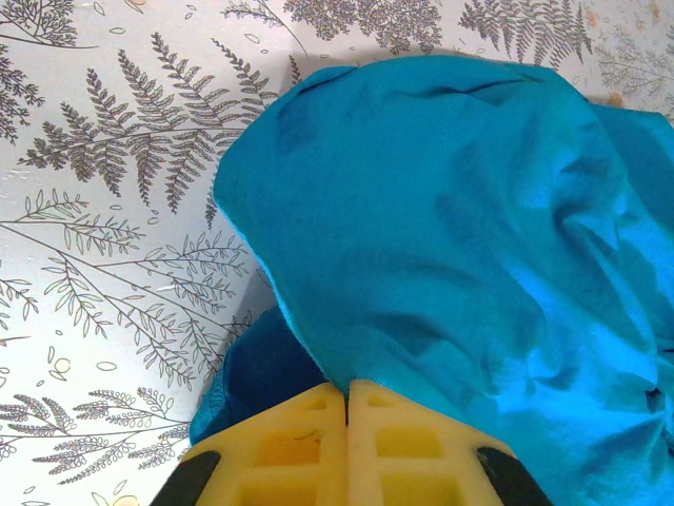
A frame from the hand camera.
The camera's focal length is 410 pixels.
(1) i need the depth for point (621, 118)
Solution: 33.0cm
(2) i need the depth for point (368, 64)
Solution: 24.6cm
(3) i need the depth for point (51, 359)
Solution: 17.1cm
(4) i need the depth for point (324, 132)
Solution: 22.9cm
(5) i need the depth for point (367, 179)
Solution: 23.8cm
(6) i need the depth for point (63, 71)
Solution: 18.7cm
